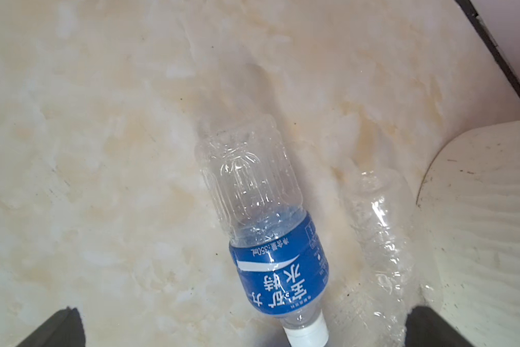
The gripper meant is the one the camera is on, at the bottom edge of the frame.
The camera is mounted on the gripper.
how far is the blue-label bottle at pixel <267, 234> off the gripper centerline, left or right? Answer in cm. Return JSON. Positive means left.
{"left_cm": -2.0}
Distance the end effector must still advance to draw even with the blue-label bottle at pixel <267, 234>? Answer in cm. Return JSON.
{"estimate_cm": 11.3}
